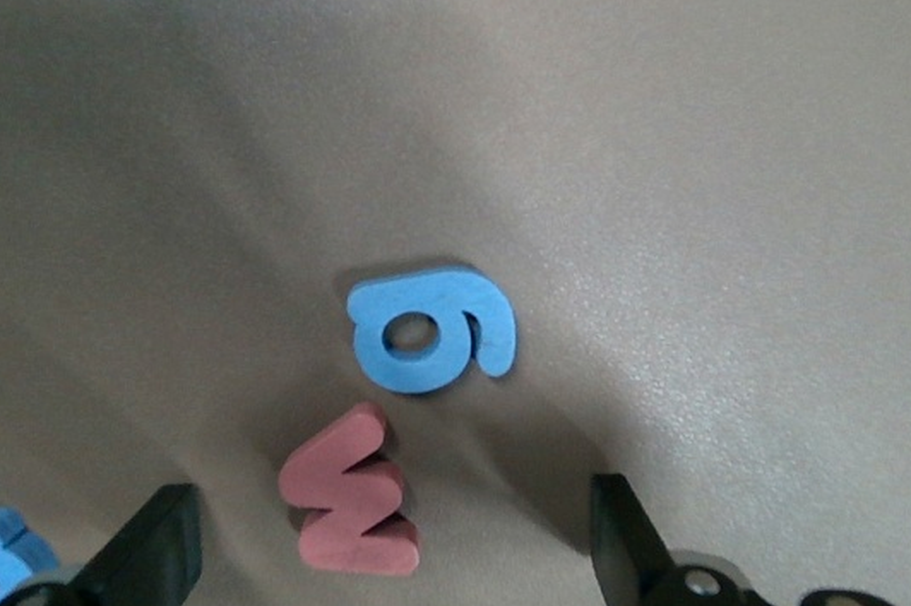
Nearer to the end effector: the red letter at <351, 514> or the blue letter at <432, 327>? -> red letter
